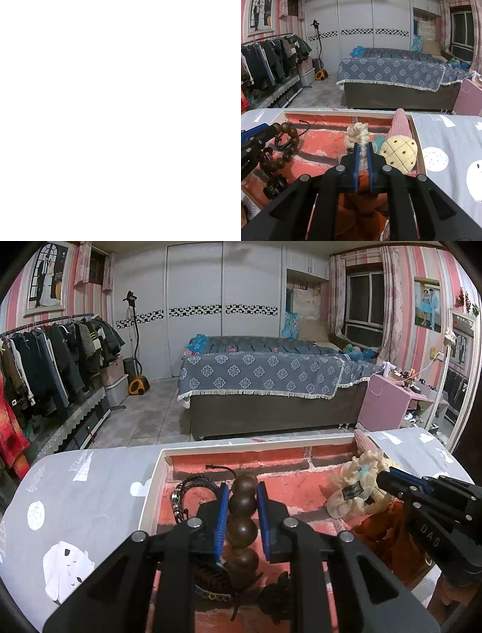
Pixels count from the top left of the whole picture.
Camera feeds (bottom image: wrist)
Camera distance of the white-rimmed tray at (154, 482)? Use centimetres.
19.7cm.
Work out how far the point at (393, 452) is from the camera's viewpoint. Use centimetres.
27.3cm.
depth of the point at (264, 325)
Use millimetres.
2800mm.
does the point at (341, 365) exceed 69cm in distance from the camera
Yes.
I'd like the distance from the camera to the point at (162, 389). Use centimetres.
264.4cm.
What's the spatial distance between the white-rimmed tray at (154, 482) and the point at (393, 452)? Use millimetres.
409mm.
